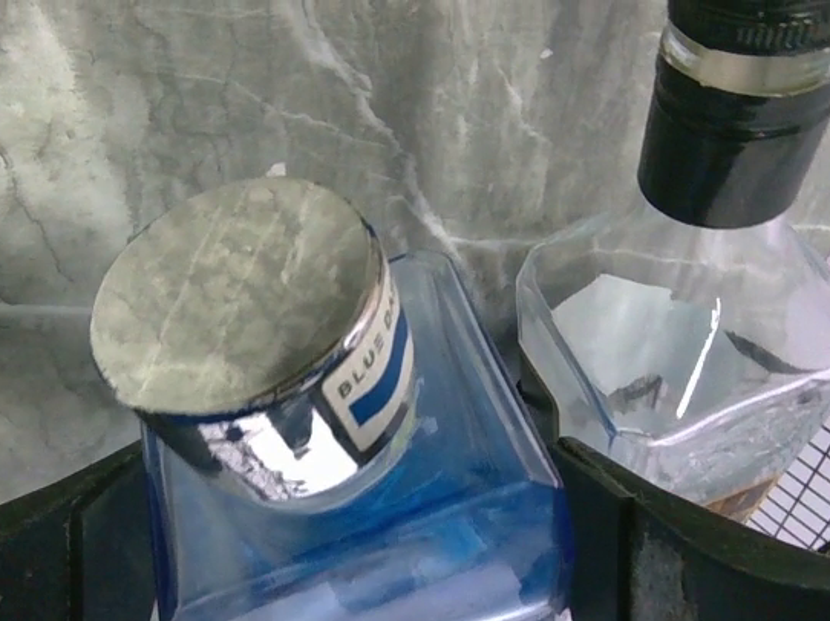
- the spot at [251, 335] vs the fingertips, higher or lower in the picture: higher
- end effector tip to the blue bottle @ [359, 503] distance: 5 cm
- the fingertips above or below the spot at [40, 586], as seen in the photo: above
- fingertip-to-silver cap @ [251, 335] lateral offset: left 1 cm
